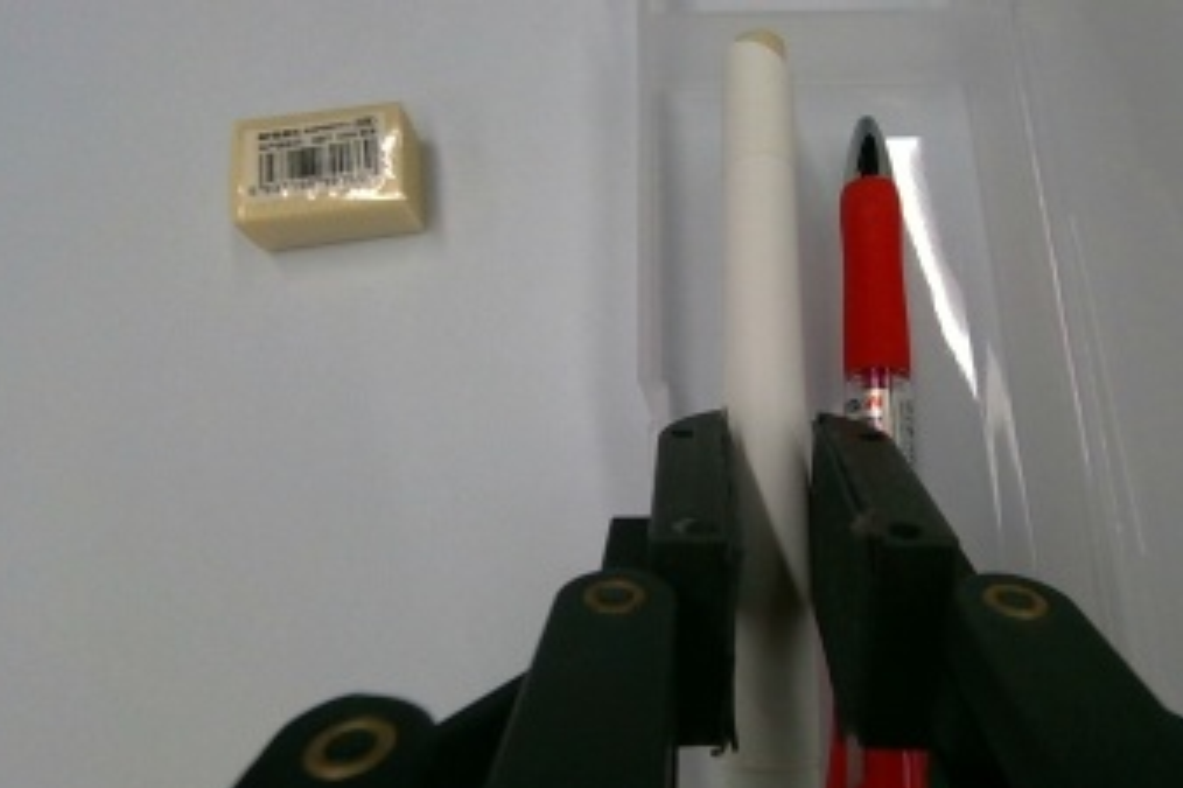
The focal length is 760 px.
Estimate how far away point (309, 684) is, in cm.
12.9
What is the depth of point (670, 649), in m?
0.060
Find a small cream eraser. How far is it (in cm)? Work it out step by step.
Pixel: (323, 166)
Edges: (233, 188), (417, 166)
Span in the image = √((417 - 233)² + (188 - 166)²) = 185 px
Actual span ≈ 3.4 cm
Distance from the camera = focal length · actual span / span in the image = 760 · 3.4 / 185 = 14.0 cm
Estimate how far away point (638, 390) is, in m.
0.143
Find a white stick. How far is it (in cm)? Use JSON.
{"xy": [771, 768], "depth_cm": 8.1}
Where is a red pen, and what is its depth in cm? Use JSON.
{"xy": [876, 779], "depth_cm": 11.5}
